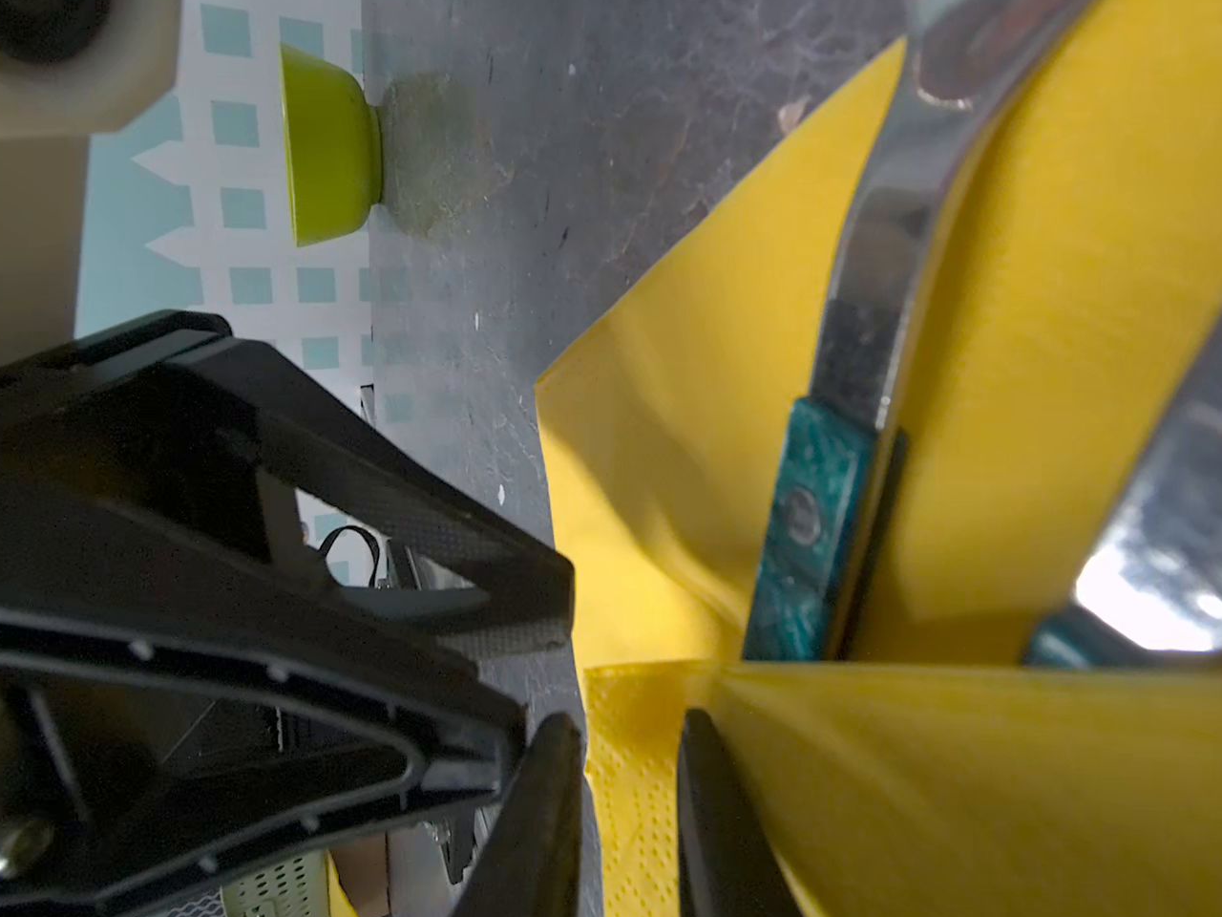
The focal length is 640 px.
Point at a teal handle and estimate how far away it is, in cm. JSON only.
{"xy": [826, 465], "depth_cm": 7.1}
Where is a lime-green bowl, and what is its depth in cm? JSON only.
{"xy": [329, 118], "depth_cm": 37.5}
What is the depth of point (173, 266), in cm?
51.1
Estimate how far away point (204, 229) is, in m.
0.512
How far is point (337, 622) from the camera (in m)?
0.083
